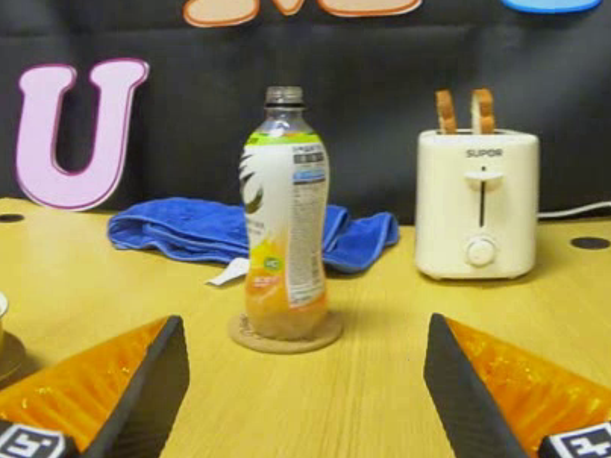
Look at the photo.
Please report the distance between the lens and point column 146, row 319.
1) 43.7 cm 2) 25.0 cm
1
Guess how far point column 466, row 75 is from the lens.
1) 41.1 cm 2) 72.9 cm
2
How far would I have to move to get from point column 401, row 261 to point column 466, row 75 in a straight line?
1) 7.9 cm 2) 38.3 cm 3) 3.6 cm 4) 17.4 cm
2
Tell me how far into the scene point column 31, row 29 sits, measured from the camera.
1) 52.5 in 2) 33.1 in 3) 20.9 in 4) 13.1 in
2
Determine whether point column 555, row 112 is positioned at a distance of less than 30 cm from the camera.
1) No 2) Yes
1
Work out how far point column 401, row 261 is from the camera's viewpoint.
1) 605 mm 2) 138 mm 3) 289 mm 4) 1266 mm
1
